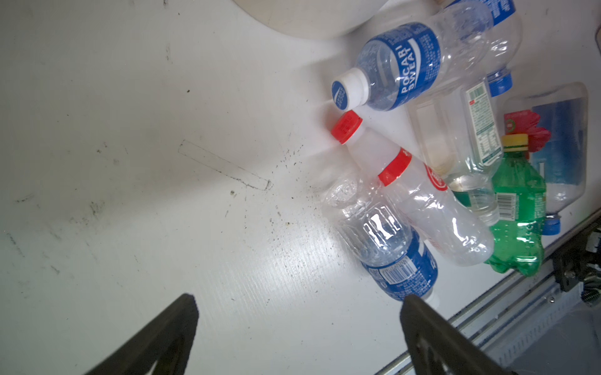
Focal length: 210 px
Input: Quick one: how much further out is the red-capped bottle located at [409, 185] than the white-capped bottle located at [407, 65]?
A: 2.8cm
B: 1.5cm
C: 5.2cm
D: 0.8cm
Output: A
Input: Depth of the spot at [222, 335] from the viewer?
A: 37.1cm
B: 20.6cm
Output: B
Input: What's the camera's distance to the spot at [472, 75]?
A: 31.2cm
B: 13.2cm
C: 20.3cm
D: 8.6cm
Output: C
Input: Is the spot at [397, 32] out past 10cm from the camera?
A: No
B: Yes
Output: B
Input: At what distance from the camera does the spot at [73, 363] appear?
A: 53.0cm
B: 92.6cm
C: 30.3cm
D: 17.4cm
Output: D
